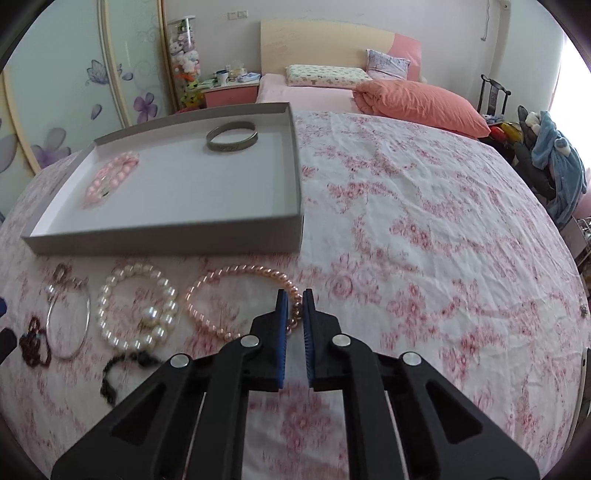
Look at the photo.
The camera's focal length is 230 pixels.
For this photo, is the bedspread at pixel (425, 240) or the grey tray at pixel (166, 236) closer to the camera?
grey tray

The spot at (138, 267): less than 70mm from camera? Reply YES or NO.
NO

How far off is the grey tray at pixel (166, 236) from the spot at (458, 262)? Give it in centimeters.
20.9

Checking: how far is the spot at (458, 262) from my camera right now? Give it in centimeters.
14.4

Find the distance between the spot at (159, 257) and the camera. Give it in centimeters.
14.3

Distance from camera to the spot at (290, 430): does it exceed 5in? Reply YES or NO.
NO

